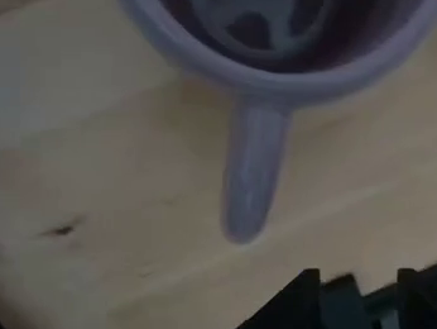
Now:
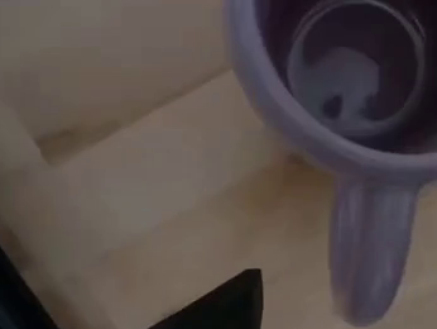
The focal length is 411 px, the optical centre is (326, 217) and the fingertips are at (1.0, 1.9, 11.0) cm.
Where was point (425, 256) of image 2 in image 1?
[320, 183]
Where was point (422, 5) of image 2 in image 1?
out of view
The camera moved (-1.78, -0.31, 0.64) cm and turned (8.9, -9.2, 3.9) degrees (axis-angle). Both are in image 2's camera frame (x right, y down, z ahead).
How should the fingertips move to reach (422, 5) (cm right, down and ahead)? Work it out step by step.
Match in image 1: out of view, so can't triangulate
Depth ≈ 17.9 cm
Right of the camera = (x − centre x) × depth ÷ focal length = (422 − 326) × 17.9 ÷ 411 = 4.2 cm
Down from the camera = (y − centre y) × depth ÷ focal length = (5 − 217) × 17.9 ÷ 411 = -9.2 cm
From the fingertips = (right, down, depth) − fingertips = (4.2, -9.2, 17.9) − (1.0, 1.9, 11.0) = (3.2, -11.1, 6.9) cm
Between the fingers? no
